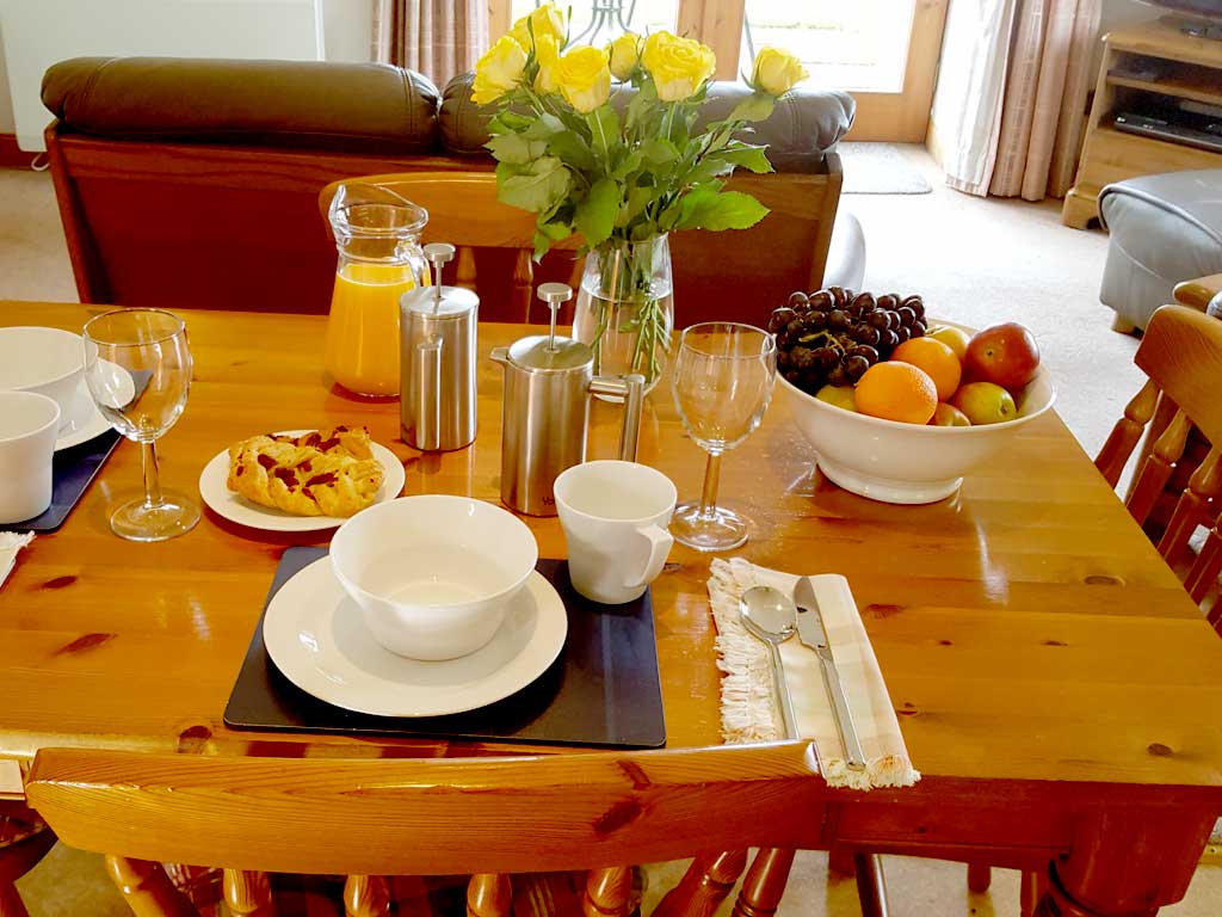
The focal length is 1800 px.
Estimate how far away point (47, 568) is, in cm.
139.3
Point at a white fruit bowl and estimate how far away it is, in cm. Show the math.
Location: (905, 444)
Edges: (814, 447), (1051, 405)
Size in the image = sqrt((1051 - 814)**2 + (447 - 405)**2) = 241 px
True size ~ 20.6 cm
Depth = focal length * true size / size in the image = 1800 * 20.6 / 241 = 153.9 cm
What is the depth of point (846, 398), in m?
1.542
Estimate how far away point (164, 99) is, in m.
2.404
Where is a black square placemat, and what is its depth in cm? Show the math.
Location: (537, 713)
Edges: (233, 695), (658, 679)
Size in the image = sqrt((658 - 233)**2 + (695 - 679)**2) = 425 px
True size ~ 30.3 cm
Depth = focal length * true size / size in the image = 1800 * 30.3 / 425 = 128.3 cm
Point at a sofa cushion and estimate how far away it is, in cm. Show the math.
Location: (782, 133)
Edges: (442, 117), (852, 121)
Size in the image = sqrt((852 - 442)**2 + (121 - 117)**2) = 410 px
True size ~ 56.0 cm
Depth = focal length * true size / size in the image = 1800 * 56.0 / 410 = 245.9 cm
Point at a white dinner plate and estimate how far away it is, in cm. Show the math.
Location: (390, 677)
Edges: (263, 641), (554, 658)
Size in the image = sqrt((554 - 263)**2 + (658 - 641)**2) = 291 px
True size ~ 21.1 cm
Depth = focal length * true size / size in the image = 1800 * 21.1 / 291 = 130.5 cm
